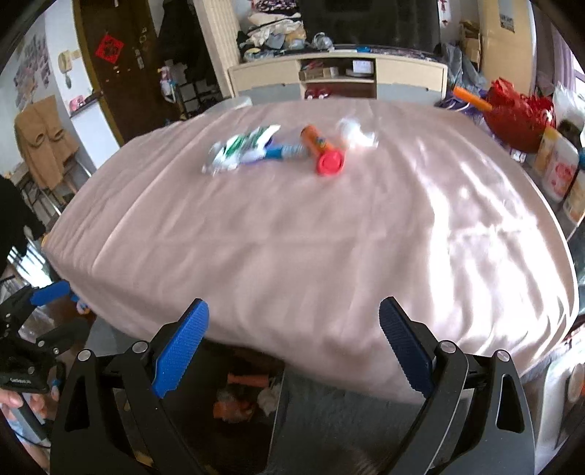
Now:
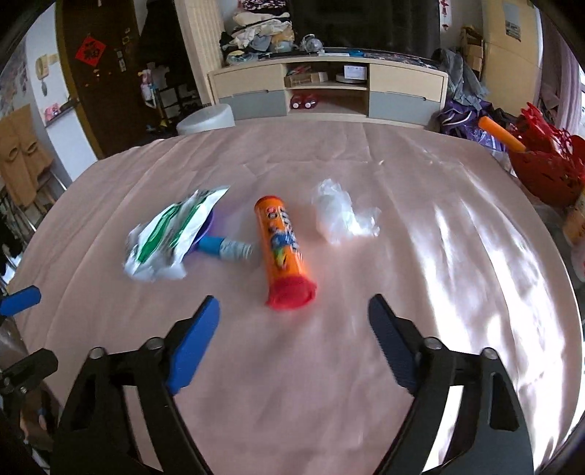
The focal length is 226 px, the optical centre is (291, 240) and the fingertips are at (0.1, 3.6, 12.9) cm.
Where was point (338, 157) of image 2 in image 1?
[350, 116]
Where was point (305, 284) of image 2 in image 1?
[338, 153]
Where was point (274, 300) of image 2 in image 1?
[320, 163]
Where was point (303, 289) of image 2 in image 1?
[337, 156]
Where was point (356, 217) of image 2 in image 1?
[364, 133]
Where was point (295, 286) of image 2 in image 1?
[332, 153]
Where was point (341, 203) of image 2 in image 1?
[354, 125]
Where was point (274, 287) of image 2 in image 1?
[319, 156]
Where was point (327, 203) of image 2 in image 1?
[345, 125]
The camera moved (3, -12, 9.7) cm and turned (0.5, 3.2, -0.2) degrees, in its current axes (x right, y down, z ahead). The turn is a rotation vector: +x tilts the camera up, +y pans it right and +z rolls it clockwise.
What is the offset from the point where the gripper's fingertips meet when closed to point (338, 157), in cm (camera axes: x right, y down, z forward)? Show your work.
Same point in image 1: (350, 116)
Lens distortion: too large to triangulate
Estimated depth ≈ 27.1 cm
Right of the camera ≈ 6.0 cm
Down from the camera ≈ -10.6 cm
Offset = (right, down, depth) - fingertips = (6.0, -10.6, 27.1) - (0.1, 3.6, 12.9) = (5.9, -14.2, 14.2) cm
Between the fingers? no
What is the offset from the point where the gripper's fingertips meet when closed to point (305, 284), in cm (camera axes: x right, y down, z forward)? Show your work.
Same point in image 1: (338, 153)
Lens distortion: too large to triangulate
Estimated depth ≈ 13.7 cm
Right of the camera = (x - centre x) · depth / focal length = (305 - 291) · 13.7 / 226 = 0.8 cm
Down from the camera = (y - centre y) · depth / focal length = (284 - 240) · 13.7 / 226 = 2.7 cm
Offset = (right, down, depth) - fingertips = (0.8, 2.7, 13.7) - (0.1, 3.6, 12.9) = (0.7, -0.9, 0.8) cm
Between the fingers? maybe
